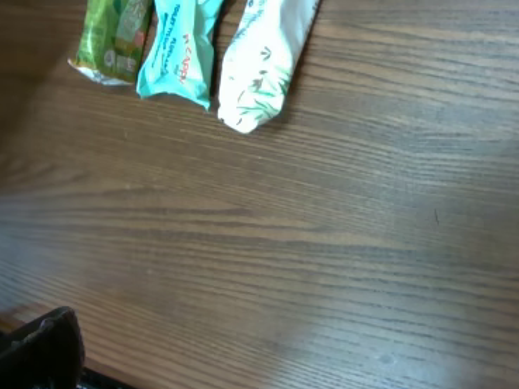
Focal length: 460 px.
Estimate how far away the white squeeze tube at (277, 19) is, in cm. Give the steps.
Physical size ~ 5.1 cm
Endpoints: (246, 8), (308, 30)
Size in pixels = sqrt((308 - 246)**2 + (30 - 8)**2) = 66 px
Depth = focal length * physical size / size in pixels = 460 * 5.1 / 66 = 35.5 cm
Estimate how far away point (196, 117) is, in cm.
41.3
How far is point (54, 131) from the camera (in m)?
0.474
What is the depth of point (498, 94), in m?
0.325
